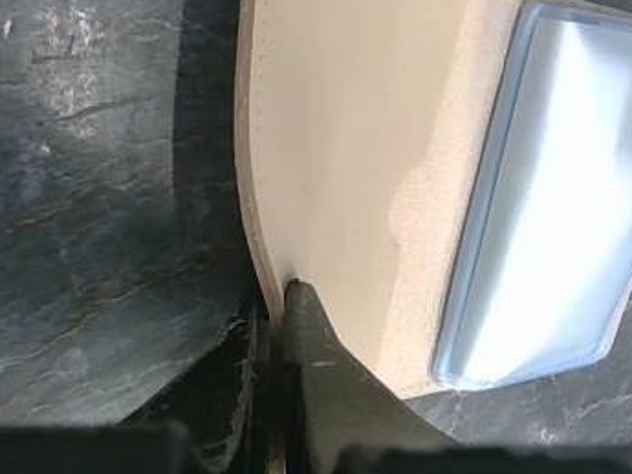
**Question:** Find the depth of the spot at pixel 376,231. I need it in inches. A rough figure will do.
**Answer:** 6 in

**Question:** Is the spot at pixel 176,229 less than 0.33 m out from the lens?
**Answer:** Yes

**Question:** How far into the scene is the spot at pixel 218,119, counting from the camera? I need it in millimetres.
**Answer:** 133 mm

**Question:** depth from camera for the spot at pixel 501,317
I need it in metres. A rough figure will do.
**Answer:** 0.19 m

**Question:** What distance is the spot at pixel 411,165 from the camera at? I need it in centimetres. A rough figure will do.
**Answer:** 16 cm

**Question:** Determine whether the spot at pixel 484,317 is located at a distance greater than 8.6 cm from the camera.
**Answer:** Yes

